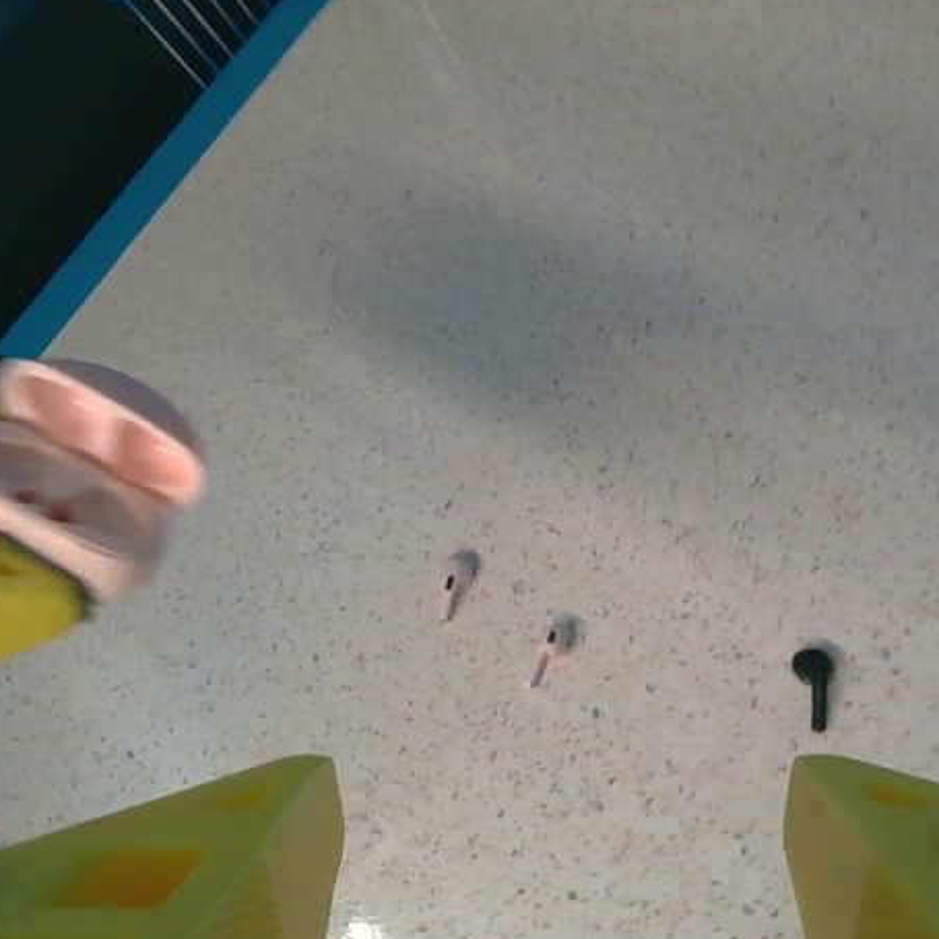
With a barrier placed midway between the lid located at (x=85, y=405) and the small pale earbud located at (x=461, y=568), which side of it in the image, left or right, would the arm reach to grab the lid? Left
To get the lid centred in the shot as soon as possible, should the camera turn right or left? Left
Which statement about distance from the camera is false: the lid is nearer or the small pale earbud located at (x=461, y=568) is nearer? The small pale earbud is nearer
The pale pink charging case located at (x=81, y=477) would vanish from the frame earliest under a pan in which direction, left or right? Right
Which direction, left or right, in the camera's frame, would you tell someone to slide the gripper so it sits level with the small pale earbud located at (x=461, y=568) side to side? Left
